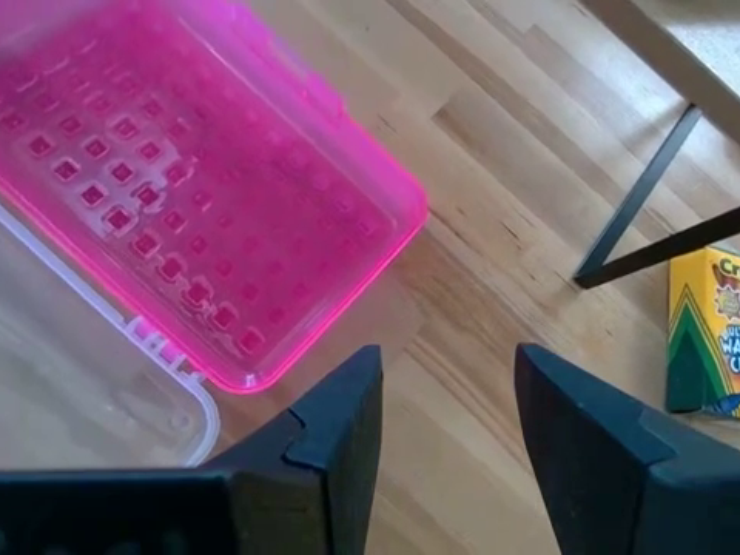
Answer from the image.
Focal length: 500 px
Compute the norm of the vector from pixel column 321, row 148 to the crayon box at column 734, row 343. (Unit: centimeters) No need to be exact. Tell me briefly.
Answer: Roughly 26 cm.
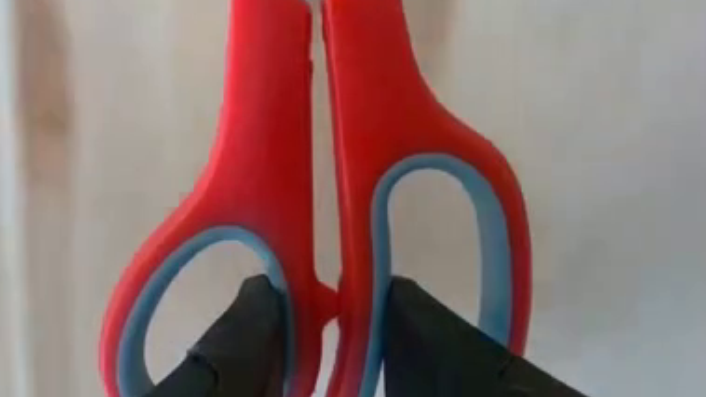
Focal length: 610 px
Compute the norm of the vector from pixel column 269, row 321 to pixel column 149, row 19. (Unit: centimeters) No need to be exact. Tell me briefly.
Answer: Roughly 10 cm.
